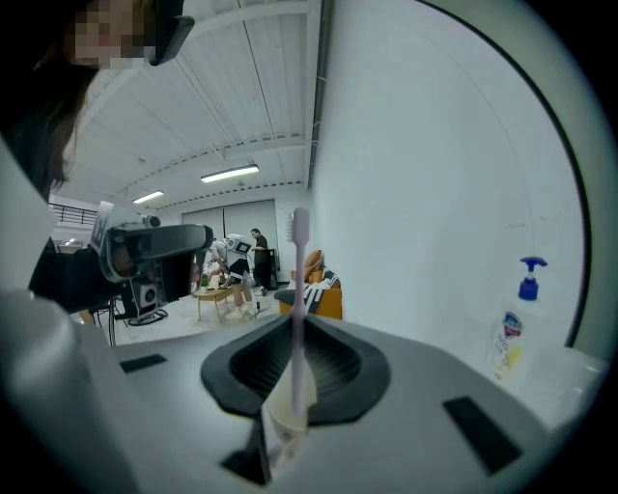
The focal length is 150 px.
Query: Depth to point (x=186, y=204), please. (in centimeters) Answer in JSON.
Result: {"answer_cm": 405}
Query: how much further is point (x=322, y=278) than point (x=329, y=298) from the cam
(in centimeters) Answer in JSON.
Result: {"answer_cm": 80}
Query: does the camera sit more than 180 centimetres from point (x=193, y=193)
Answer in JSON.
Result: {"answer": true}
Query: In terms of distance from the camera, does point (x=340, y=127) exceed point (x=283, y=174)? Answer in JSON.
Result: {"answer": false}
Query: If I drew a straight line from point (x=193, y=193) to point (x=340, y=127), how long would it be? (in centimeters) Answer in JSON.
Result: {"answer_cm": 433}
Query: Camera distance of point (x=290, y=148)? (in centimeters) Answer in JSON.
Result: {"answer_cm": 219}
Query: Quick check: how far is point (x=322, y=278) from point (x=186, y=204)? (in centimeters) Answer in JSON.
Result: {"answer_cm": 490}
